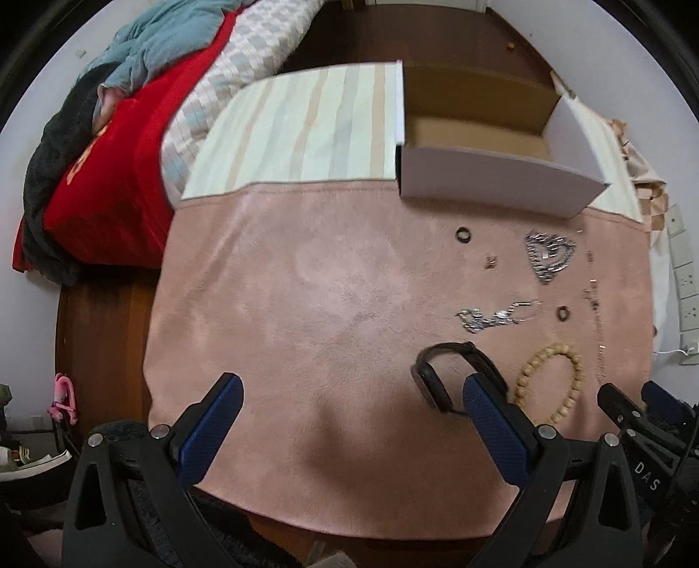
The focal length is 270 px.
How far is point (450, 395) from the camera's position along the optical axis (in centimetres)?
18.1

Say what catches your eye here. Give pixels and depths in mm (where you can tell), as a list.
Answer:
- striped cloth (315,131): 248 mm
- heavy silver chain (548,258)
- black watch band (455,372)
- open white cardboard box (489,149)
- small silver bracelet (494,317)
- dark ring (463,235)

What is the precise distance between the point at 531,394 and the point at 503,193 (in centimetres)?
16.6

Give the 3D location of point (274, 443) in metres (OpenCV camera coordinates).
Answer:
(-0.064, 0.122, 0.191)

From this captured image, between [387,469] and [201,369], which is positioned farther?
[201,369]

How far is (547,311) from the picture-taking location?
7.08 inches

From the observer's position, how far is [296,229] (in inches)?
8.88

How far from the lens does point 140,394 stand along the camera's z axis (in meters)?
0.703

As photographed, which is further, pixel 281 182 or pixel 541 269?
pixel 281 182

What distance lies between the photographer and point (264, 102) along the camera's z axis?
276 millimetres

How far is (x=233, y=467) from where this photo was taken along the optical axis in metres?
0.190

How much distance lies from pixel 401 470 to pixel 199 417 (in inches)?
6.46

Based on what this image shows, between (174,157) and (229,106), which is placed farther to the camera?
(229,106)

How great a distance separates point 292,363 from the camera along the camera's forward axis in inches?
7.99

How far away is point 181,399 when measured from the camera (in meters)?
0.210

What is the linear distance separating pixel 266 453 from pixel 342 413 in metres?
0.078

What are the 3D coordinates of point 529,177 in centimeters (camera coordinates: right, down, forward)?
(13.4, -8.9, 15.5)

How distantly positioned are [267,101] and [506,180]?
30.9 cm
